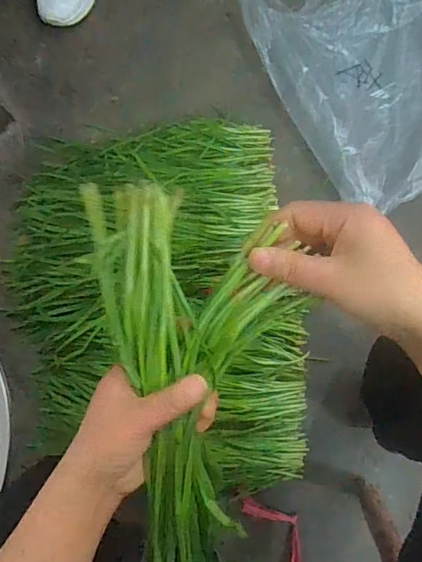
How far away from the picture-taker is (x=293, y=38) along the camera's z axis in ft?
2.747

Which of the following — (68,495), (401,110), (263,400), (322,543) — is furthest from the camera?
(401,110)

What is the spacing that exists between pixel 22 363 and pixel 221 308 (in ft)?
1.972

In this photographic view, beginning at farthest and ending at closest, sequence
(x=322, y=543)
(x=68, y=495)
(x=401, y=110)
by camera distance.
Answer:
(x=401, y=110)
(x=322, y=543)
(x=68, y=495)

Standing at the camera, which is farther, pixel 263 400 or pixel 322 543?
pixel 322 543

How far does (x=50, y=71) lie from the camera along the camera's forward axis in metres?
0.888

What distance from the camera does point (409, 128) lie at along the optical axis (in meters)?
0.827

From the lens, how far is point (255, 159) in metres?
0.794

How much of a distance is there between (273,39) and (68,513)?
2.764ft

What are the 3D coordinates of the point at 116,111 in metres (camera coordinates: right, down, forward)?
(-0.187, -0.340, 0.907)

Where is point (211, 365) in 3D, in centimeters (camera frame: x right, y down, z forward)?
(0.1, 5.9, 30.7)

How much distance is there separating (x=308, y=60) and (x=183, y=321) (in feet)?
2.375

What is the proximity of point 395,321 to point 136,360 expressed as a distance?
0.551 ft

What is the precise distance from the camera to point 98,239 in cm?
30.1

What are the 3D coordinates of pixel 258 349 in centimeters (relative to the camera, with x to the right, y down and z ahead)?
(7.4, 10.7, 68.9)

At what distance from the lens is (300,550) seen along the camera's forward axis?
0.729m

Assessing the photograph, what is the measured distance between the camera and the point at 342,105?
0.808 metres

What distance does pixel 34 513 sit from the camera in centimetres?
29.9

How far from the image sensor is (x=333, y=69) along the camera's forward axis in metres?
0.829

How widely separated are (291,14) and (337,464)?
84.1cm

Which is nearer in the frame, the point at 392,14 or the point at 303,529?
the point at 303,529

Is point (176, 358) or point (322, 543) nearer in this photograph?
point (176, 358)

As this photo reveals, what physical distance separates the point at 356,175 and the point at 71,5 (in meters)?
0.639
